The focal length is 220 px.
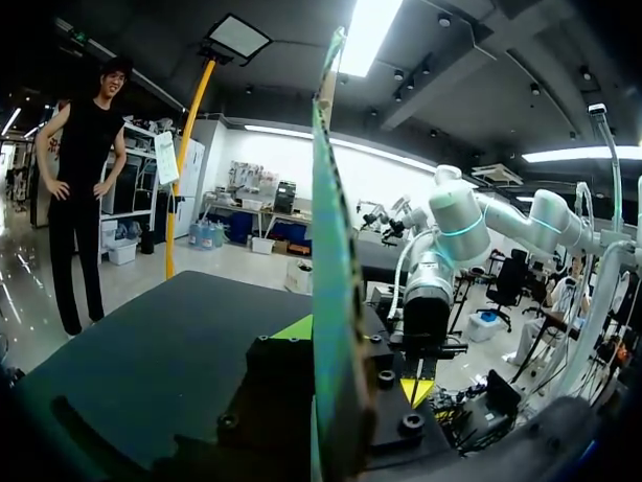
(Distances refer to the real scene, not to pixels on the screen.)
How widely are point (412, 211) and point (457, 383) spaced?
1.405m

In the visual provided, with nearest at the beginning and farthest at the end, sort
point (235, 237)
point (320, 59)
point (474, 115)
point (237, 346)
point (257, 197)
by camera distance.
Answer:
1. point (237, 346)
2. point (320, 59)
3. point (474, 115)
4. point (235, 237)
5. point (257, 197)

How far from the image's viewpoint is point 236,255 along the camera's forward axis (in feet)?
11.296

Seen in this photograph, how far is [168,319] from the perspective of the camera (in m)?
0.390

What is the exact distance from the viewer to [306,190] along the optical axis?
465.4 cm

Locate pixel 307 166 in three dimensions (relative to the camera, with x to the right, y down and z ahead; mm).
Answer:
(-285, -1618, 4621)

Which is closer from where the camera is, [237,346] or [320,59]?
[237,346]

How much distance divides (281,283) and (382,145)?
11.596ft

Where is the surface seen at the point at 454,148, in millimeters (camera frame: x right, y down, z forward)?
(3252, -2227, 4329)

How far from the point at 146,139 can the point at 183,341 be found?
355.4 centimetres

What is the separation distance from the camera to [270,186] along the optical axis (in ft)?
15.222

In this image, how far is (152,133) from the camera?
7.224 feet

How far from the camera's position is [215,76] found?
10.238 ft

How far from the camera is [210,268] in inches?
105.30

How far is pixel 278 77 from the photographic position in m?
3.224

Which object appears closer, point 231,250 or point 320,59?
point 320,59

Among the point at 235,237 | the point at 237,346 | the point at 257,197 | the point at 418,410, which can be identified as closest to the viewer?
the point at 418,410

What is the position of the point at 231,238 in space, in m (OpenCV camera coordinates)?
(-1.799, -0.038, 4.197)

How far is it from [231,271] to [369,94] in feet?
12.409

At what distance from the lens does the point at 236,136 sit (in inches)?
176.41

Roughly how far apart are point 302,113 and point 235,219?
260.4 cm

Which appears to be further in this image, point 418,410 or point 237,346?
point 237,346

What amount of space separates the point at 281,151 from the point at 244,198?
4.388ft
